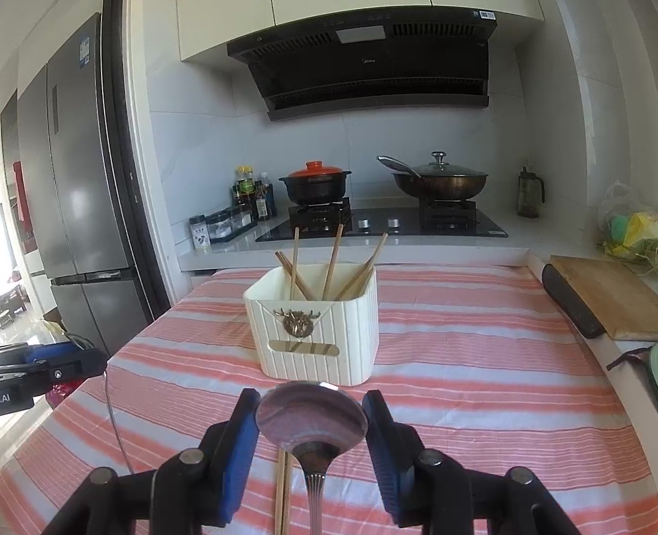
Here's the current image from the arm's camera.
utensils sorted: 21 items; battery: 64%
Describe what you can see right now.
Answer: My gripper is at a ladle over a pink striped cloth, with a white container of wooden sticks ahead and a kitchen stove with two pots behind it.
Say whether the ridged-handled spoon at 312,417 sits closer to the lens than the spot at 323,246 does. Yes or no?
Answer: Yes.
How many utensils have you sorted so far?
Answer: 21 items
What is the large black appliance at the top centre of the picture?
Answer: A range hood
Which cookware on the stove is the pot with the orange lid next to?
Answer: The pan with a glass lid
